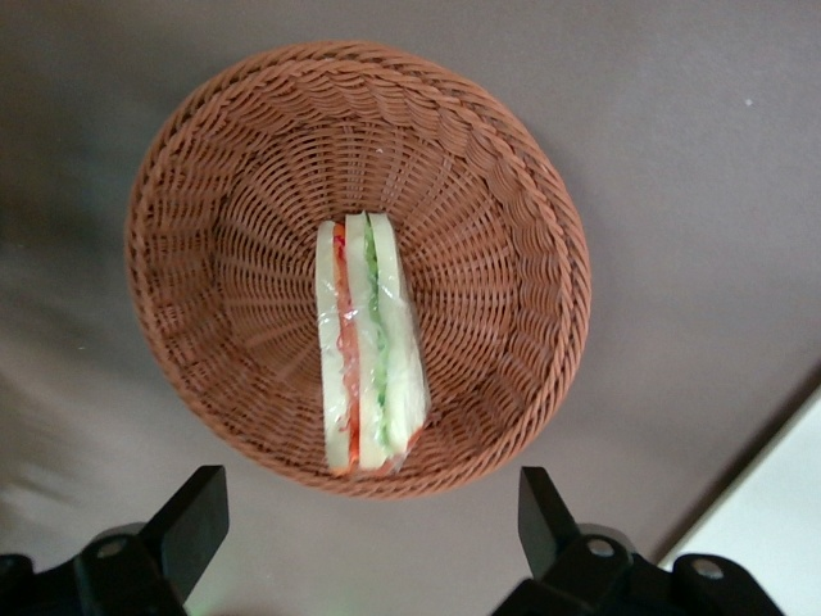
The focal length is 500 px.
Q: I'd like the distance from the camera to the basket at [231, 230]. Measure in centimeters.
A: 34.6 cm
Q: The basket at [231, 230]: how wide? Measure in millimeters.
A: 286 mm
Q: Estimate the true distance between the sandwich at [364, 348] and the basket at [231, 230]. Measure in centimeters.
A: 14.6 cm
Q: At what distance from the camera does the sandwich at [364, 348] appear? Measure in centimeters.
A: 27.3 cm
